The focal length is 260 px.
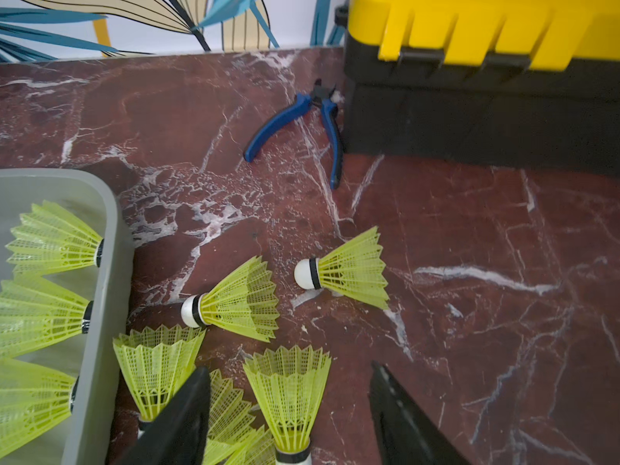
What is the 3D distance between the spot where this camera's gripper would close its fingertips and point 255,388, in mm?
104

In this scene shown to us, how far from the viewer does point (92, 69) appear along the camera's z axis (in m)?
0.35

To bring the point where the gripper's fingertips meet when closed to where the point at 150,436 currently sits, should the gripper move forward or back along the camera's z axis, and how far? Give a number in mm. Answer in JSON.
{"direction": "back", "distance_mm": 34}

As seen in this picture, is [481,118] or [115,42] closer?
[481,118]

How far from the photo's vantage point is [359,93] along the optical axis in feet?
0.77

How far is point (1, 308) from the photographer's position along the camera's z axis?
0.566ft

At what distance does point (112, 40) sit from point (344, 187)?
417 millimetres

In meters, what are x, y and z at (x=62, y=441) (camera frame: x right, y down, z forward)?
(-0.193, 0.152, 0.189)

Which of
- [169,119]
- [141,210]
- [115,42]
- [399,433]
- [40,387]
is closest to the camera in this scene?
[399,433]

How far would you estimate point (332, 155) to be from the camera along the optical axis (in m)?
0.31

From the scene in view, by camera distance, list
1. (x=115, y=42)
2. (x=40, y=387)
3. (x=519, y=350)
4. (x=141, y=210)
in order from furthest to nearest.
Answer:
(x=115, y=42) → (x=141, y=210) → (x=519, y=350) → (x=40, y=387)

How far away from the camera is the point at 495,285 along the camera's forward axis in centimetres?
26.3

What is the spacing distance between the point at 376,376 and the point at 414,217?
217 millimetres

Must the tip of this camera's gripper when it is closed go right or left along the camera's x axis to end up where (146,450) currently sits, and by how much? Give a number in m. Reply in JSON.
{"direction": "left", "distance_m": 0.031}

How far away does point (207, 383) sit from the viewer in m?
0.09

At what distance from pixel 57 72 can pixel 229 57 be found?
251 mm

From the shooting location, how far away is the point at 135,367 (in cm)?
17.1

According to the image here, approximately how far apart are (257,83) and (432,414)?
393 mm

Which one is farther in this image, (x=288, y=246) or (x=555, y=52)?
(x=288, y=246)

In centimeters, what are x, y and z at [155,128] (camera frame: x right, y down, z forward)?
(-19.8, -12.4, 31.6)

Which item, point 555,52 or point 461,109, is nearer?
point 555,52

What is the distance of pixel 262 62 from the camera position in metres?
0.37

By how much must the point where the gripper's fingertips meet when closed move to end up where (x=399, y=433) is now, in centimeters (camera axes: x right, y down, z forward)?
(3.3, 0.4, -1.8)

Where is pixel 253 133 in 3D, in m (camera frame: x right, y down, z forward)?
(-0.072, -0.116, 0.320)

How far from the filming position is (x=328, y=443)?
0.670 feet

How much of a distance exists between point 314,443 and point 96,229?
27.0 cm

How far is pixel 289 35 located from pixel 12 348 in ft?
1.55
